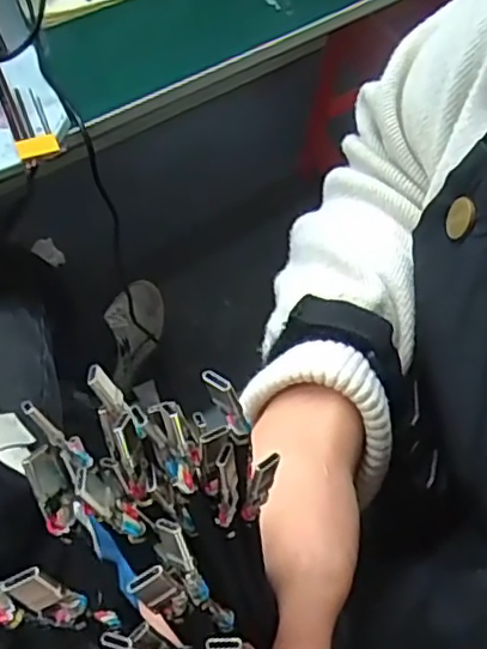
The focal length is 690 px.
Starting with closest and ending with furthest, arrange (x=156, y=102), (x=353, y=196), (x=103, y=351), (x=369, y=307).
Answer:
(x=369, y=307), (x=353, y=196), (x=156, y=102), (x=103, y=351)

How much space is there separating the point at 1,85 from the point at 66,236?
860mm

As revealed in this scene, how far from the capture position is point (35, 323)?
872mm

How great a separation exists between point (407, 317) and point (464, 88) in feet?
0.32

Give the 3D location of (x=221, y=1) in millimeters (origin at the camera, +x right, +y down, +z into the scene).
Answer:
(-25, -385, 815)

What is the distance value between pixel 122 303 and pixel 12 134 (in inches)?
27.96

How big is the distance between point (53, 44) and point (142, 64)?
102 mm

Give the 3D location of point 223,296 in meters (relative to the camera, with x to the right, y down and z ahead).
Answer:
(-0.042, -0.062, 1.507)

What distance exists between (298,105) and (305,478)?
1.27 m

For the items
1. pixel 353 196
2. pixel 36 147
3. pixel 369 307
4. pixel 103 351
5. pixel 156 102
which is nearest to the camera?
pixel 369 307

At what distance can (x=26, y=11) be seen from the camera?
0.81m

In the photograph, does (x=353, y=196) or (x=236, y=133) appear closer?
(x=353, y=196)

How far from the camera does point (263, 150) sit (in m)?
1.49

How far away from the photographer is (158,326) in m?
1.36

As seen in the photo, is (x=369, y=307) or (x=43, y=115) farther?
(x=43, y=115)

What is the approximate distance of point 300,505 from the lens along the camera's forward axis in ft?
0.69

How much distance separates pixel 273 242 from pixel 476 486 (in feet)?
4.25

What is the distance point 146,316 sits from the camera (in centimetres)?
138.2

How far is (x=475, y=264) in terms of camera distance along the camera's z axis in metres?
0.23

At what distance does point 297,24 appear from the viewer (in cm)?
77.2

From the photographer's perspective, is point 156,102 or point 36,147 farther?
point 156,102

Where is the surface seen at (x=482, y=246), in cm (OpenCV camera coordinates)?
(8.1, -2.7, 22.7)

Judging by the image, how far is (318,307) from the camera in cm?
27.4
